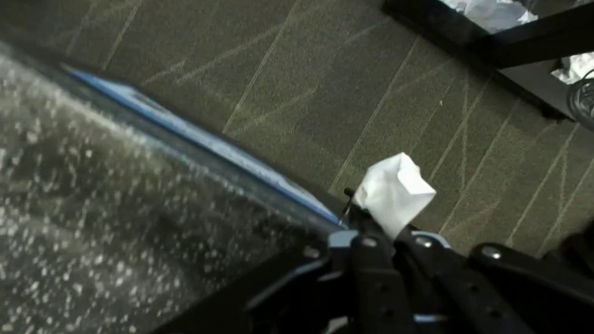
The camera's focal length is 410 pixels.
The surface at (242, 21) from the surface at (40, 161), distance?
~89.9 centimetres.
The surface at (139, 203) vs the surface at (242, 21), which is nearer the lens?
The surface at (139, 203).
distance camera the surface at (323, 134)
~104.3 centimetres.
